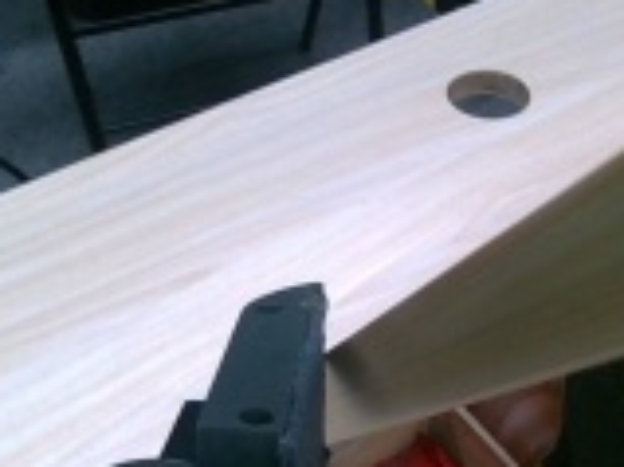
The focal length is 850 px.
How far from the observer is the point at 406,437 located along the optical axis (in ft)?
0.90

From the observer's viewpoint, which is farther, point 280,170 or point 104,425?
point 280,170

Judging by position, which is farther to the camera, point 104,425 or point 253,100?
point 253,100

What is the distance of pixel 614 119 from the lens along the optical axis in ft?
1.61

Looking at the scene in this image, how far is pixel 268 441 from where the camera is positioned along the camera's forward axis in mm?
74

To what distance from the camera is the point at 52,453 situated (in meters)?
0.35

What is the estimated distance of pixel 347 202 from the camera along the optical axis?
17.76 inches

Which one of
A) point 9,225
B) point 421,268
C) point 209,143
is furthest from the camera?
point 209,143

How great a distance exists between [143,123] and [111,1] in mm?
474

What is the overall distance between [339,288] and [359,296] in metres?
0.01

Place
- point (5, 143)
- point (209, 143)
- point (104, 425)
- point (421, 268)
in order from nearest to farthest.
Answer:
point (104, 425) → point (421, 268) → point (209, 143) → point (5, 143)

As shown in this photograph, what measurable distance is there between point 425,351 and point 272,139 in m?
0.41

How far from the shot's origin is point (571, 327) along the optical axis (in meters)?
0.06

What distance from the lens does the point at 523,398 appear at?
285 millimetres

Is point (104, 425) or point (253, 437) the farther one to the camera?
point (104, 425)

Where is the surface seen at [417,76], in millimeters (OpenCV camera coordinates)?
(66, -96, 534)

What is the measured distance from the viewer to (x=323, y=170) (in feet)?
1.55

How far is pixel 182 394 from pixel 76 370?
0.05 metres

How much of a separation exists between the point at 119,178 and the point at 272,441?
415 millimetres

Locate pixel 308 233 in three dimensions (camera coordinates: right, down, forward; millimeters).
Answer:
(-1, 1, 436)

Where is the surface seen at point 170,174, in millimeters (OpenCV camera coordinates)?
(-76, -31, 475)

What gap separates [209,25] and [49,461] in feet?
5.10

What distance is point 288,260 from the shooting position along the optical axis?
423 millimetres
